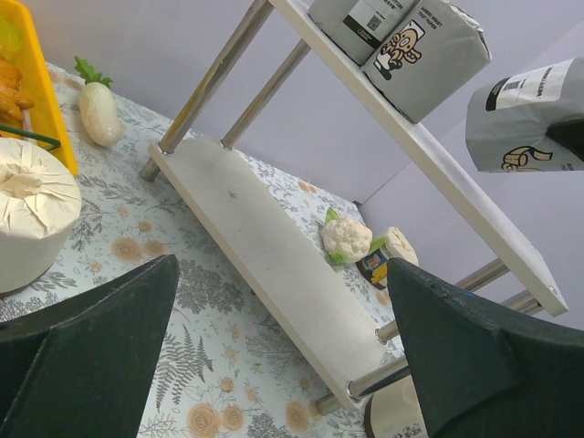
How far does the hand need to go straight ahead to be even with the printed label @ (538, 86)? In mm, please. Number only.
249

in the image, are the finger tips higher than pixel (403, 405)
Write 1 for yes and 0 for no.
1

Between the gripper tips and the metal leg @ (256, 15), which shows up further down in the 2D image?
the gripper tips

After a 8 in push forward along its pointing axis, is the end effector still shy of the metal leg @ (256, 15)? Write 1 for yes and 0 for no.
1

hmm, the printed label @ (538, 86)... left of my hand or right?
right

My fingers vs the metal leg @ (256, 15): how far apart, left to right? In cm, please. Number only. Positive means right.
-3.5

